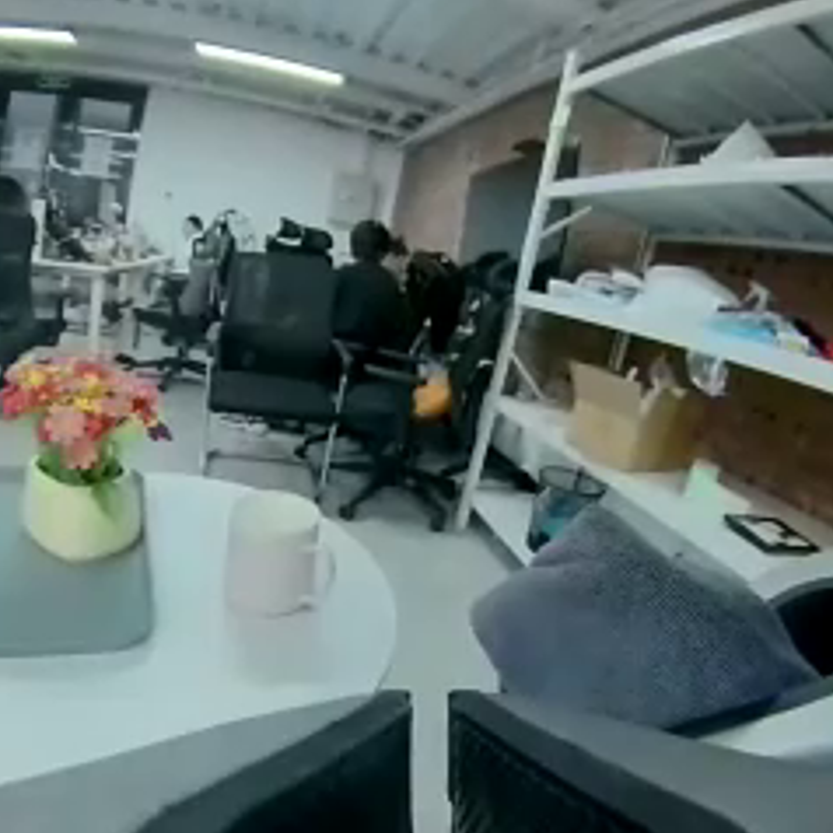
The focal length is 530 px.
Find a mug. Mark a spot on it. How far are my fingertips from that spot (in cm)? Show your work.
Where the fingertips would meet: at (459, 682), depth: about 11.0 cm
Mug: at (278, 554), depth: about 43.3 cm
Ahead = object depth - fingertip depth = 43.3 - 11.0 = 32.3 cm
Right of the fingertips: about -13.1 cm
Down from the fingertips: about 4.4 cm
Straight-line distance = sqrt(ahead^2 + right^2 + down^2) = sqrt(32.3^2 + (-13.1)^2 + 4.4^2) = 35.1 cm
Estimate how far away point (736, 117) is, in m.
1.54
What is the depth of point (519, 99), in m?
3.34
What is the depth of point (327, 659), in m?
0.42
